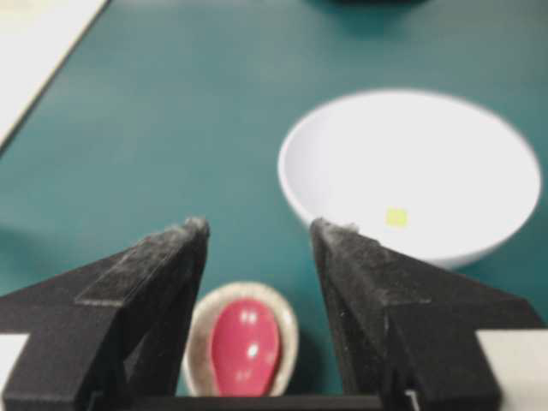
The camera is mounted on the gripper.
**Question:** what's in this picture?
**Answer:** A dark two-finger gripper is over a green surface, with a small round dish holding a pinkish-red object between its fingers and a white plate with a yellow square off to the right.

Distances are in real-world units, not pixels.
**Question:** Can you estimate how far pixel (318, 30) is from pixel (29, 25)?
**Answer:** 33.6 centimetres.

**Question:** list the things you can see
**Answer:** A white plate with a small yellow square on it, a small pale round dish holding something pinkish-red, a dark green surface and two dark gripper fingers.

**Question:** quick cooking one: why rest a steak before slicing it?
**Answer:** So it keeps more of its juices

**Question:** I want to know how far the bowl near (428, 145) is from the camera.
**Answer:** 40.9 centimetres.

**Question:** What's the length of the vector from the bowl near (428, 145) to pixel (487, 210)?
**Answer:** 7.5 centimetres.

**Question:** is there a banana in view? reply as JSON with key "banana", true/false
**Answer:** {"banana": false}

**Question:** Pixel (318, 30) or pixel (277, 210), farther from camera?
**Answer:** Pixel (318, 30).

